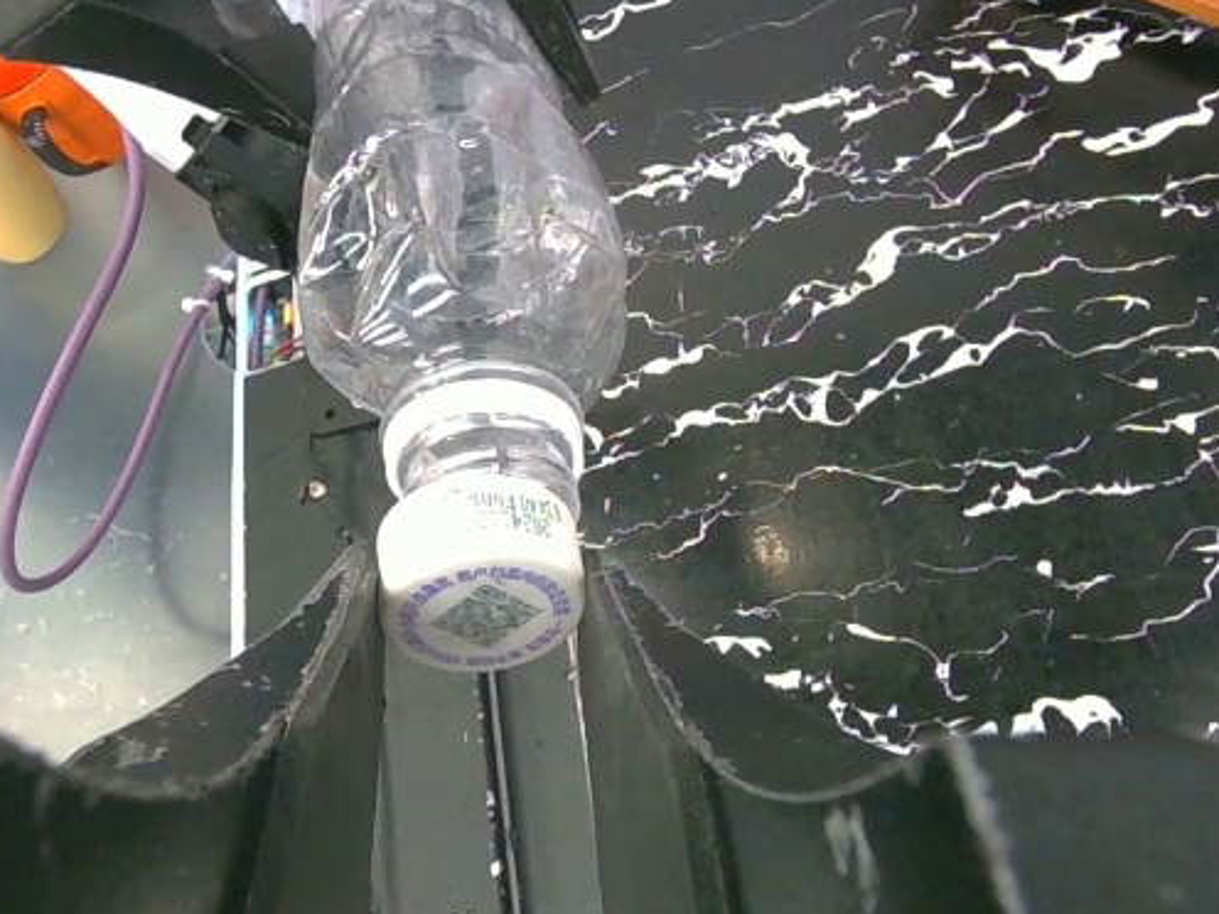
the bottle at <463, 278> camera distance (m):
0.152
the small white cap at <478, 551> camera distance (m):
0.123
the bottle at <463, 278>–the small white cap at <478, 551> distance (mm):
49
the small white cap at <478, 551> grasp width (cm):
2.7
